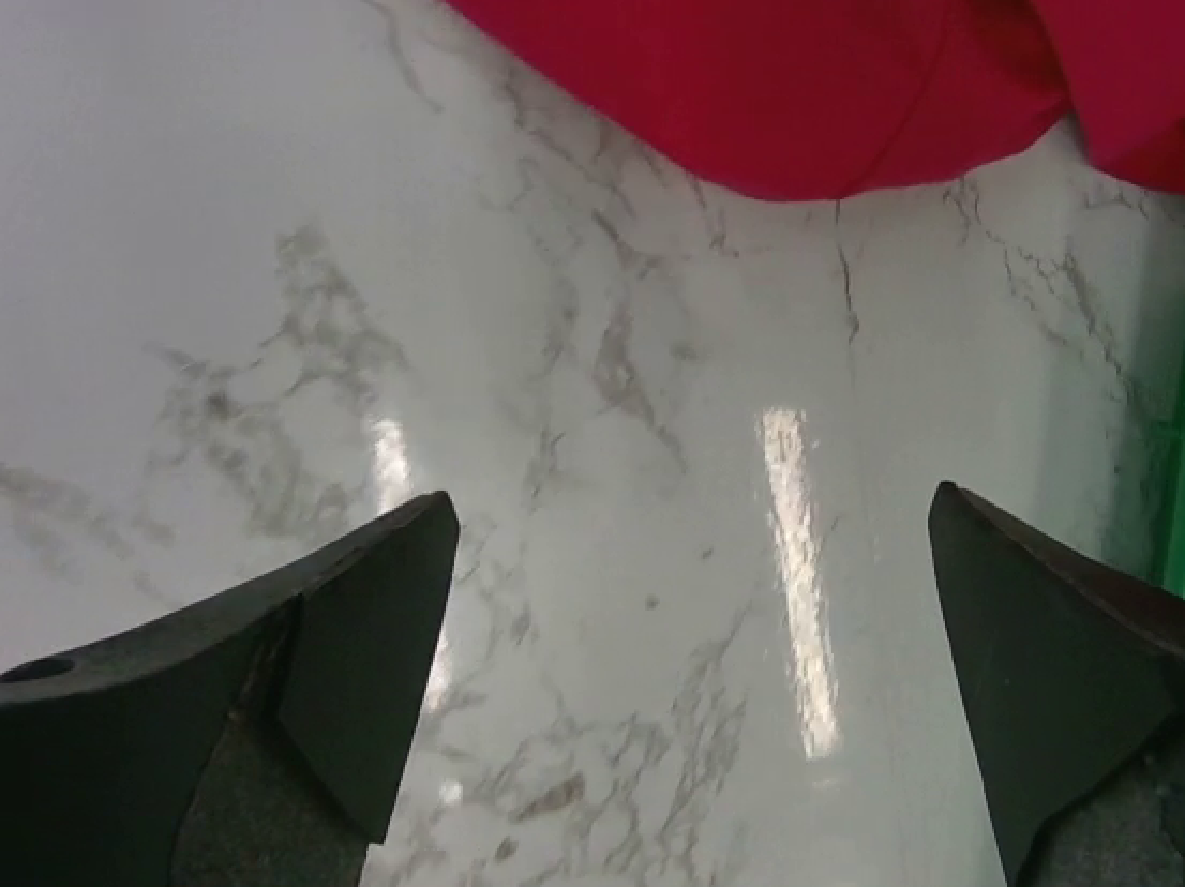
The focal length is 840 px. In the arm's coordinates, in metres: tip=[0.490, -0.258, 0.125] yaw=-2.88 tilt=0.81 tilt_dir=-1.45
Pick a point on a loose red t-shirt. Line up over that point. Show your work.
Loose red t-shirt: at (751, 20)
Where the gripper would land: (642, 445)
Offset right in the picture: about 0.025 m
Offset up in the picture: about 0.111 m
Picture right, in the arm's axes = (cos(yaw), sin(yaw)) = (cos(-2.88), sin(-2.88)) = (-0.966, -0.259)
Picture up, in the arm's axes = (-sin(yaw), cos(yaw)) = (0.259, -0.966)
Move = offset right * picture right + offset up * picture up = 0.025 * (-0.966, -0.259) + 0.111 * (0.259, -0.966) = (0.005, -0.114) m
Target = tip + move = (0.490, -0.258) + (0.005, -0.114) = (0.495, -0.372) m
Distance to move = sqrt(0.005^2 + (-0.114)^2) = 0.114 m
Already lined up (within 0.02 m)? 0.114 >= 0.02, so no
